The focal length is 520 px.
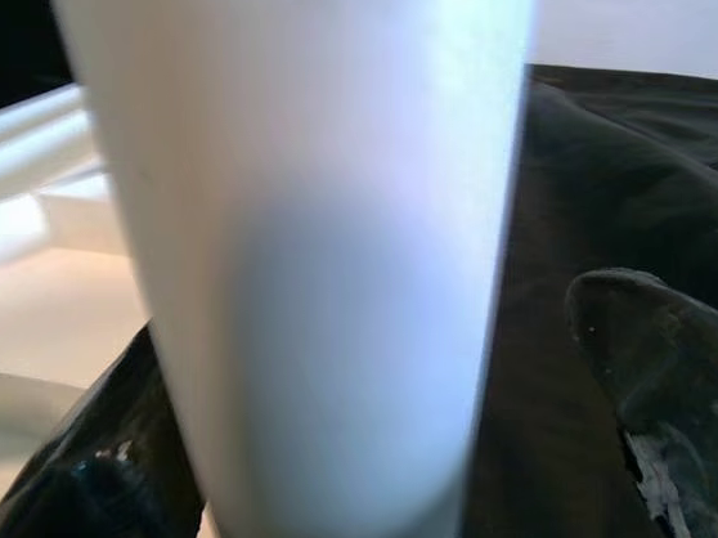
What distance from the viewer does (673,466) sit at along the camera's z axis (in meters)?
0.070

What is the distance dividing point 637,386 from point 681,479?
0.043 feet

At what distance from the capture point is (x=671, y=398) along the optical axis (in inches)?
2.77

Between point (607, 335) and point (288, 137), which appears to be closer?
point (288, 137)

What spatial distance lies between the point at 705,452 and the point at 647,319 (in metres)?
0.019

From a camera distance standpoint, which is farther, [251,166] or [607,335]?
[607,335]

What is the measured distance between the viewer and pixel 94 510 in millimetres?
60

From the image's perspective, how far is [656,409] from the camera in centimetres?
7.3

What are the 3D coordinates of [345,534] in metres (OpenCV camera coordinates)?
(-0.002, 0.032, 0.064)

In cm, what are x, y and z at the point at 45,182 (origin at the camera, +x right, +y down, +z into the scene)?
(-17.4, -4.8, 29.4)

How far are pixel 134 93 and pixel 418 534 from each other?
0.063m

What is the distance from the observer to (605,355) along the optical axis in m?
0.086

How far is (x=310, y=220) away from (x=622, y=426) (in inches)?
2.49

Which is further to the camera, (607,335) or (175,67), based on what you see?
(607,335)

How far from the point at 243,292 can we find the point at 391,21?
0.108 ft

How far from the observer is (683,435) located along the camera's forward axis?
0.068 meters

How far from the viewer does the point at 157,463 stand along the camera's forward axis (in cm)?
6.4

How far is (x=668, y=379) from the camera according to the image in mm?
70

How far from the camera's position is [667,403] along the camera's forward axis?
0.071 meters

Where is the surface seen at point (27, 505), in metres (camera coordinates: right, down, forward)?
(-0.034, 0.024, 0.056)
